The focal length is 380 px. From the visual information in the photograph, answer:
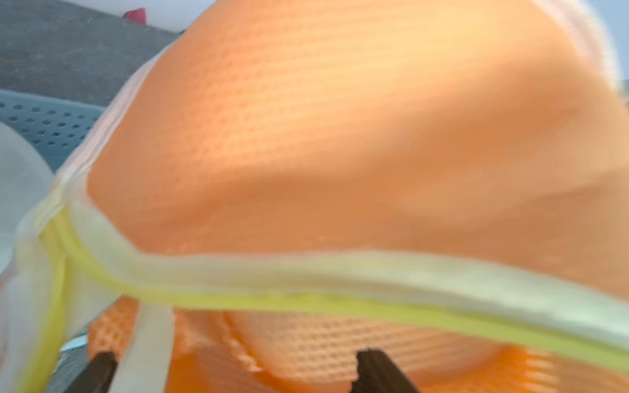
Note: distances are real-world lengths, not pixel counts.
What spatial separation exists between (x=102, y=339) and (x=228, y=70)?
77 mm

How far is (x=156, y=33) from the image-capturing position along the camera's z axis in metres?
0.615

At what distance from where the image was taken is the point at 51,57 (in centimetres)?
42.3

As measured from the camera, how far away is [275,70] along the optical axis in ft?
0.328

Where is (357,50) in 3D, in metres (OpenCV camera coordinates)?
(0.011, -0.038, 0.107)

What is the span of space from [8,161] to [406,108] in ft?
1.133

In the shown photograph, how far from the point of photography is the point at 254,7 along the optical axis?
0.100 m

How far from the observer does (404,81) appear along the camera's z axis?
0.113 m

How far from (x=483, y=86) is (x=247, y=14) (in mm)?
71

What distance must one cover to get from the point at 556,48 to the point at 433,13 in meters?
0.044

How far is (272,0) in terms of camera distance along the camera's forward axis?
0.330ft

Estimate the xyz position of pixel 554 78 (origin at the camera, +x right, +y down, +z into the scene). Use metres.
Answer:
(0.069, -0.034, 0.128)

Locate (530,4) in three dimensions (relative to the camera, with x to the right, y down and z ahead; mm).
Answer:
(66, -57, 131)

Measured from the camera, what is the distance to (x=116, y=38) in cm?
53.0

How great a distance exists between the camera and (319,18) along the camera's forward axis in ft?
0.338

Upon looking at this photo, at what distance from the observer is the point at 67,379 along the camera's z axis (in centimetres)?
28.8
